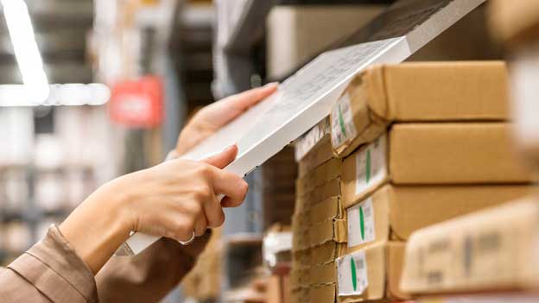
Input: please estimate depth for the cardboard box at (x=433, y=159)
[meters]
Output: 1.62 m
